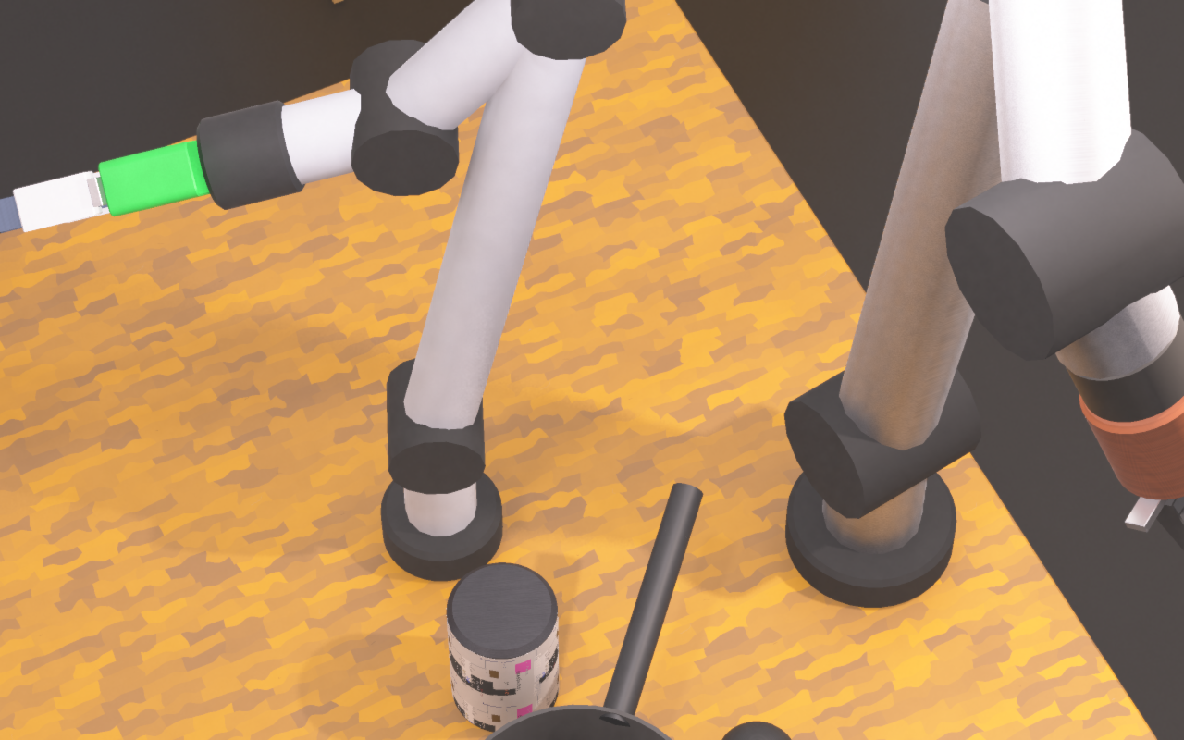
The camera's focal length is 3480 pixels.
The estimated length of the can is 0.1 m.
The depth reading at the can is 2.3 m.
